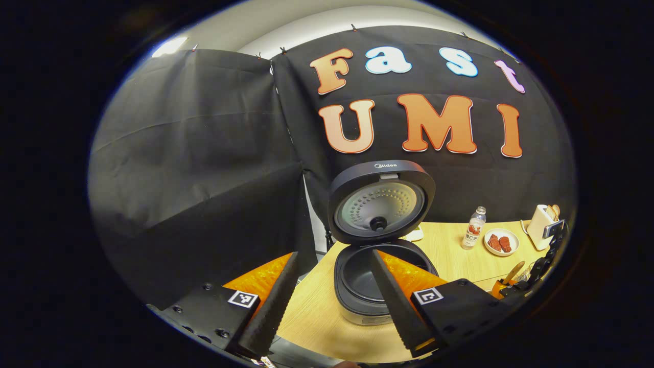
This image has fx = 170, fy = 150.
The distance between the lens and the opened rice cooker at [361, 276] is 39.0 cm.
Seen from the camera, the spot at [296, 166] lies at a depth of 102.1 cm.
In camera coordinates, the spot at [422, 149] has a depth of 61.8 cm.
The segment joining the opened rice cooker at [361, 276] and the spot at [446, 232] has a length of 46.9 cm.
